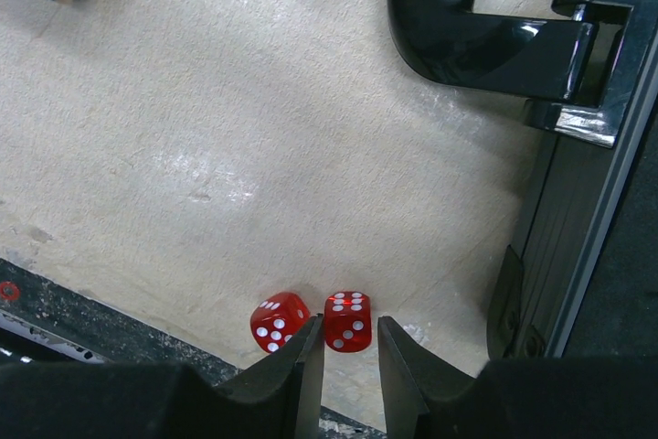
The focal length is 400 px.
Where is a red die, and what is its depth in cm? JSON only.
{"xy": [348, 305], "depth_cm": 14.8}
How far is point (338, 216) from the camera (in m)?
0.151
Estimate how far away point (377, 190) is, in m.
0.147
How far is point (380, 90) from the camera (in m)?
0.136
